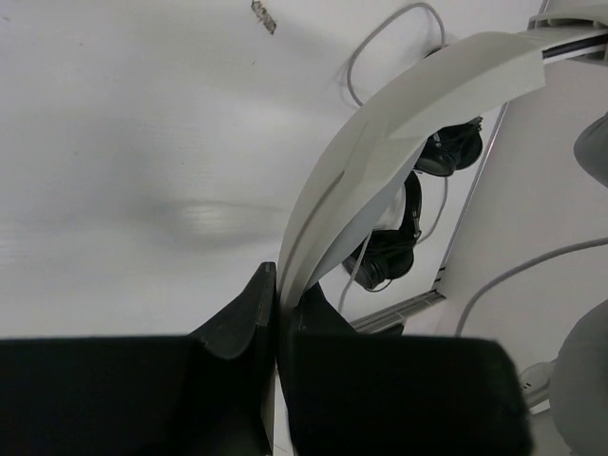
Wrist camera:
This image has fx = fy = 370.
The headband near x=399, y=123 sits 0.088 m from the camera.
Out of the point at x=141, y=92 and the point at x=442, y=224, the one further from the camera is the point at x=442, y=224.
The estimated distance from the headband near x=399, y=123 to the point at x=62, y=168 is 0.250 m.
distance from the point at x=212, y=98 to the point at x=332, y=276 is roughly 0.307 m
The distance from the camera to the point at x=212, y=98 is 0.304 m.
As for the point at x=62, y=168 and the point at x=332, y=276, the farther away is the point at x=332, y=276.
